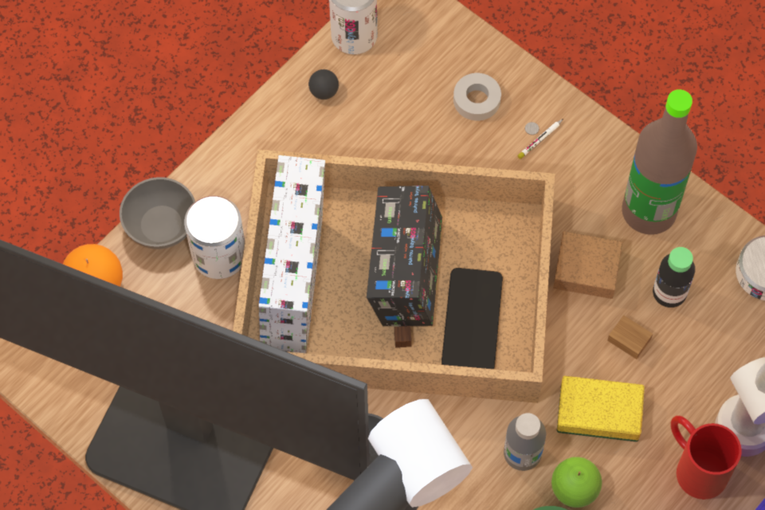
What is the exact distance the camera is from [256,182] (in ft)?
8.28

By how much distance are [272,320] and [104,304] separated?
33.1 cm

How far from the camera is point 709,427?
2.35 meters

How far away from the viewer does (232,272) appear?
8.319ft

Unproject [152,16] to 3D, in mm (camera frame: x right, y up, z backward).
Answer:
(-426, 442, -3501)

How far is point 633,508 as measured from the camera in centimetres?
240.6

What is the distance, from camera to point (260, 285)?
8.325 ft

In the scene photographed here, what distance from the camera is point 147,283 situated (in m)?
2.54

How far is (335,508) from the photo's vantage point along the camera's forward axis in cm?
200.9

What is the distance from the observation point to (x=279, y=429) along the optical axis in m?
2.22

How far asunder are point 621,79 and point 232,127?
3.395 ft

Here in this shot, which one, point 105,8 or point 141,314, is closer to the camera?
point 141,314

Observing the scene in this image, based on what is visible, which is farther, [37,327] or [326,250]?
[326,250]

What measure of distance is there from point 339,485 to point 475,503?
17.6 centimetres

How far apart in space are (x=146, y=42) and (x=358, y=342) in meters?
1.17

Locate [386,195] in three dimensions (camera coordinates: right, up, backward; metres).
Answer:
(0.005, 0.078, -2.490)

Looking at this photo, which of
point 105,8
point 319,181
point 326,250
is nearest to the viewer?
point 319,181
